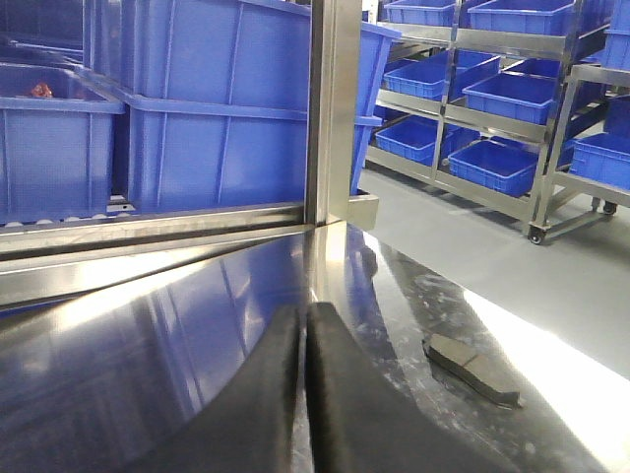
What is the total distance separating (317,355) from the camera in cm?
9.5

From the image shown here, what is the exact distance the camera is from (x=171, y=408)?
43.5 cm

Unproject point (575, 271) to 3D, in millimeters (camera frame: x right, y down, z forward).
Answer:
(1266, 265, 2289)

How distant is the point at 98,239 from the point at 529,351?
537 millimetres

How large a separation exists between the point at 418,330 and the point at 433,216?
2.318 m

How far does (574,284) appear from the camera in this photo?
2.184 metres

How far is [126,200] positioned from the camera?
0.746m

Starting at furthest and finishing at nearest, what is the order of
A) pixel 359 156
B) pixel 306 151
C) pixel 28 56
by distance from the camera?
pixel 28 56
pixel 359 156
pixel 306 151

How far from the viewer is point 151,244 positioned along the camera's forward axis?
661 mm

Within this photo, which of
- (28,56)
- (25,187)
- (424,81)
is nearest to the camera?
(25,187)

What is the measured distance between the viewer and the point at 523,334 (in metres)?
0.558

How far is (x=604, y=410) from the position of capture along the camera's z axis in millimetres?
456

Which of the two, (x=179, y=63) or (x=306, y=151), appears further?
(x=306, y=151)

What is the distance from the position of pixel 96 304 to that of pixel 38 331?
2.66 inches

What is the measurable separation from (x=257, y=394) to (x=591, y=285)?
2481mm

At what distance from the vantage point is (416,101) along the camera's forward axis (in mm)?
2898

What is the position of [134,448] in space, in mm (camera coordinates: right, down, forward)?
(-136, 188, 395)

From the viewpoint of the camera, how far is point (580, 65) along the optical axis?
2118mm

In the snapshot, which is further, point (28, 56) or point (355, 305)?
point (28, 56)

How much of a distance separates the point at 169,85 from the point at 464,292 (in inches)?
19.10

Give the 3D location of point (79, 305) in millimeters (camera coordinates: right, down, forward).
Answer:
(-262, 107, 571)

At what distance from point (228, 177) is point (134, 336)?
0.323 m
